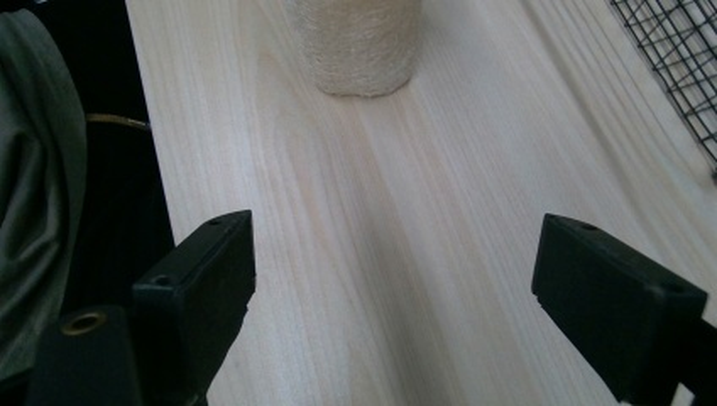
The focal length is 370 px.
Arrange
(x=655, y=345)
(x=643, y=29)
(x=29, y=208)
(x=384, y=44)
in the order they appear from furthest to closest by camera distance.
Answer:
(x=29, y=208), (x=643, y=29), (x=384, y=44), (x=655, y=345)

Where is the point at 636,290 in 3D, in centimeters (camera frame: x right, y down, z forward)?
(5.1, 1.6, 6.6)

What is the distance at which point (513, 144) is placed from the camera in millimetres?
174

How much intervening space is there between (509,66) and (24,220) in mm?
318

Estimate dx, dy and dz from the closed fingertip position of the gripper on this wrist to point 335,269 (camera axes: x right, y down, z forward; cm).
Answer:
(-1.9, 2.2, 5.6)

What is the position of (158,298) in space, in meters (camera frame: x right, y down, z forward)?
(-0.034, 0.016, 0.062)

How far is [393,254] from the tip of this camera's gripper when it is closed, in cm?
5.8

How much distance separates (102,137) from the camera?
309mm

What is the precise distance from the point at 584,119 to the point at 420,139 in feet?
0.26

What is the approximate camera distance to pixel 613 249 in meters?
0.07

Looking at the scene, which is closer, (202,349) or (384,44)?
(202,349)

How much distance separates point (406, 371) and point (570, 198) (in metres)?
0.11

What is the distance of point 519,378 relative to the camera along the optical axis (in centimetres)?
15.0

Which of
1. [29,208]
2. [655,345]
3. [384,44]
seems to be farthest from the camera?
[29,208]

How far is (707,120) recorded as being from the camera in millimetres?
165

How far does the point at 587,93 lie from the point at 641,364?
0.15m

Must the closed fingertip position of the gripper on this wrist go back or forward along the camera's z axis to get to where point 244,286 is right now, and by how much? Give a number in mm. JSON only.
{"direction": "back", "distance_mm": 22}

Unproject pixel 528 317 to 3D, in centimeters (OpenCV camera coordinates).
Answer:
(7.3, 4.8, 15.5)

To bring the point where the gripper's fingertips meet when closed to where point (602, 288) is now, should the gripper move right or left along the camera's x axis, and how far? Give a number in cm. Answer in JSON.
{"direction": "right", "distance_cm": 4.1}

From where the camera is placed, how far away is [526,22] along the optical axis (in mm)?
188

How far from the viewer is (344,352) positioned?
0.16 metres

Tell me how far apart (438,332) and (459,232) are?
4.5 cm

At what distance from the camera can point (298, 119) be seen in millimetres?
189

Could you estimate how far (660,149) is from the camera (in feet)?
0.54

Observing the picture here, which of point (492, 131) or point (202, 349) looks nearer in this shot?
point (202, 349)

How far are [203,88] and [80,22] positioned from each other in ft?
0.78
